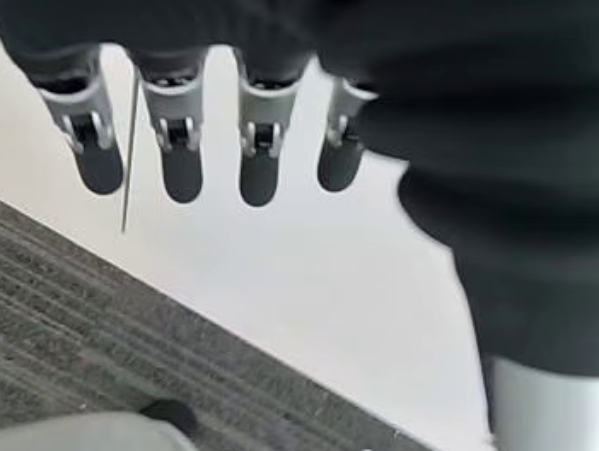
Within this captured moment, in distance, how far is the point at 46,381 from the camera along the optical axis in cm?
49.6

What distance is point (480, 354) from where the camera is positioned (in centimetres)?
9.1

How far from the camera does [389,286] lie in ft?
1.144

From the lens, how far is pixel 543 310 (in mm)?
74

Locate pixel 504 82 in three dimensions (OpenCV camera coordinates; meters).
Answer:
(0.021, -0.014, 0.059)

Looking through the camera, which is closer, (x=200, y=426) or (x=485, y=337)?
(x=485, y=337)

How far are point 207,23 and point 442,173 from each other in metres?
0.037

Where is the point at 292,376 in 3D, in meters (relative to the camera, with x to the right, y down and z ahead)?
(-0.007, 0.169, 0.575)

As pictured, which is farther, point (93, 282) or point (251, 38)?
point (93, 282)

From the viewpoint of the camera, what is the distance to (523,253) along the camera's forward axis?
69mm

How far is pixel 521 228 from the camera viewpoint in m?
0.068

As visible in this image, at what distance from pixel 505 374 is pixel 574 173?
4.2 cm

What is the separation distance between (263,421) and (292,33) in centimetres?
53.0

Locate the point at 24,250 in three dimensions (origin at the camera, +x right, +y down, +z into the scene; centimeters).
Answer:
(-28.9, 2.5, 54.1)

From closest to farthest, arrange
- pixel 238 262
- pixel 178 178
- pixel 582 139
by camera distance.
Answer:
pixel 582 139 → pixel 178 178 → pixel 238 262

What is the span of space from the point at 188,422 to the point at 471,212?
1.673ft

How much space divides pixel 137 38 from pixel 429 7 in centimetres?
4.4

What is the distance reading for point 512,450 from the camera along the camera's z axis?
3.94 inches

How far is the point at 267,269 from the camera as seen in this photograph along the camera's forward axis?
411 millimetres

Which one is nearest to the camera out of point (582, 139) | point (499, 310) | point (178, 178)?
point (582, 139)

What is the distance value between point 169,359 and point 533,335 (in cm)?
51.0

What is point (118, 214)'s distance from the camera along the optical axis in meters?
0.455
